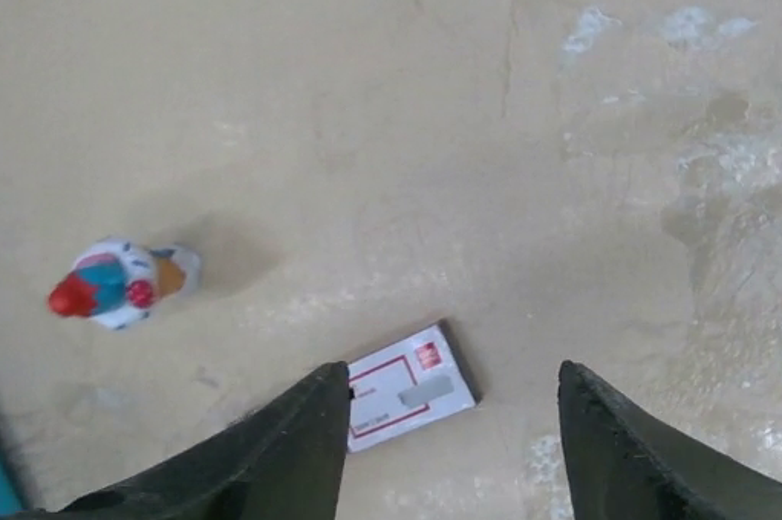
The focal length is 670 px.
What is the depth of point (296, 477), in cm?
10.3
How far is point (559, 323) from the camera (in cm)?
28.2
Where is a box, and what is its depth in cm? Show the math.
Pixel: (409, 387)
Opposite edges: (383, 349), (413, 428)
Span in the image = sqrt((413 - 383)**2 + (428 - 349)**2) = 85 px
Actual span ~ 3.8 cm
Depth = focal length * actual span / span in the image = 670 * 3.8 / 85 = 30.0 cm
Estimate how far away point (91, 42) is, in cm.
33.1
